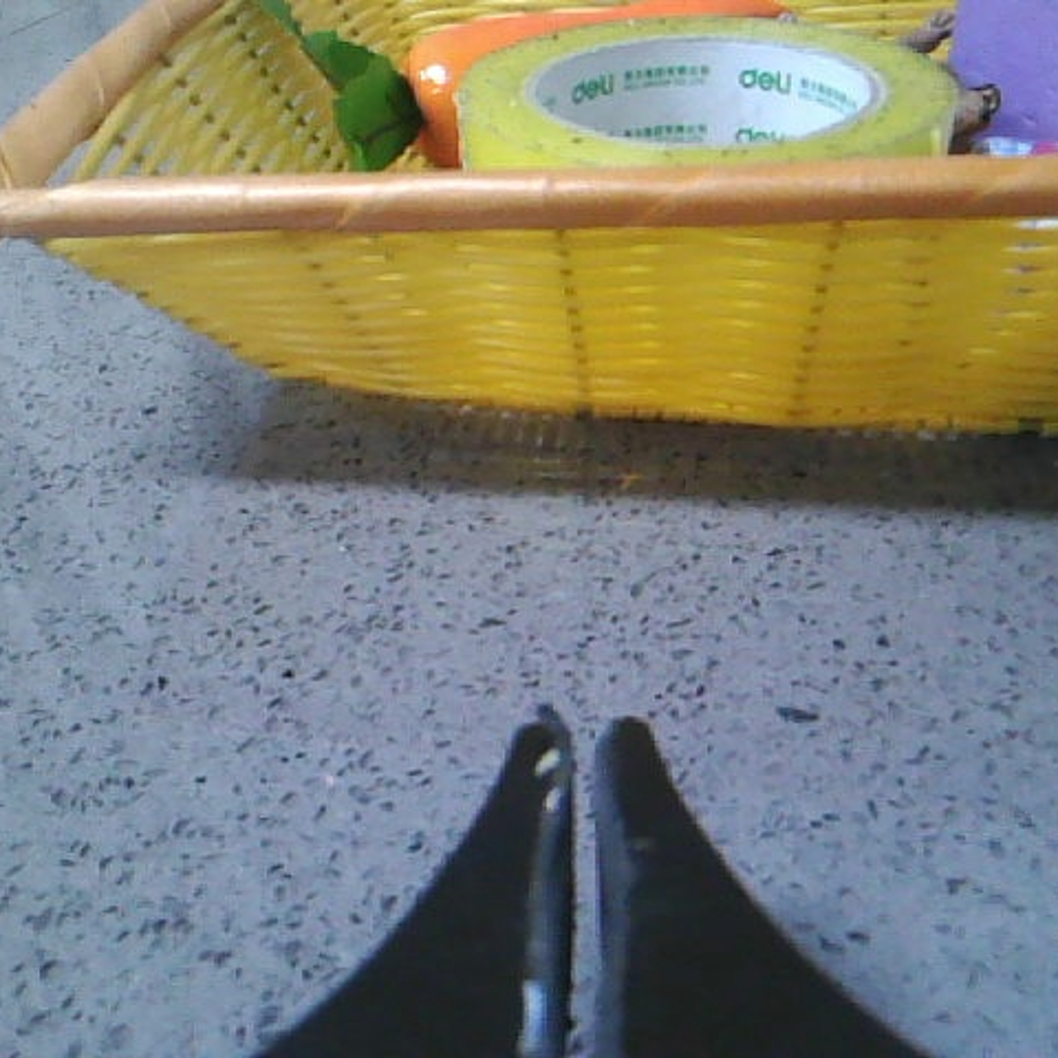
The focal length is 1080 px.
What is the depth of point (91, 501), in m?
0.228
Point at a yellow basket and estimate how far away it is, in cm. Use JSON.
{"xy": [1056, 296], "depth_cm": 18.1}
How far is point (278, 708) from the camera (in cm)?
18.0
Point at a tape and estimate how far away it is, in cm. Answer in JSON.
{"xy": [655, 89], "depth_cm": 28.4}
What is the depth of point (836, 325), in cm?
19.5
